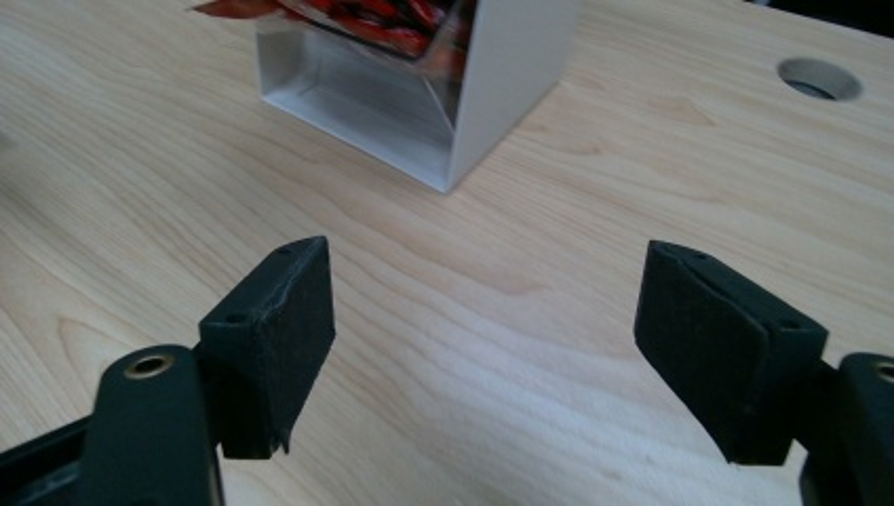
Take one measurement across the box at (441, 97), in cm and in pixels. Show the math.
Actual size ≈ 15.2 cm
Edge pixels: (288, 111), (548, 88)
Apparent size = sqrt((548 - 288)^2 + (111 - 88)^2) = 261 px
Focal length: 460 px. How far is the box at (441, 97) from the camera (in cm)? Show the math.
Depth = focal length * actual size / apparent size = 460 * 15.2 / 261 = 26.8 cm
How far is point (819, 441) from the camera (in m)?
0.065
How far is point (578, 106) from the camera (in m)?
0.273
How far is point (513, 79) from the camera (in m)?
0.225
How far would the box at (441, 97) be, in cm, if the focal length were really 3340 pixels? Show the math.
Depth = focal length * actual size / apparent size = 3340 * 15.2 / 261 = 194.5 cm
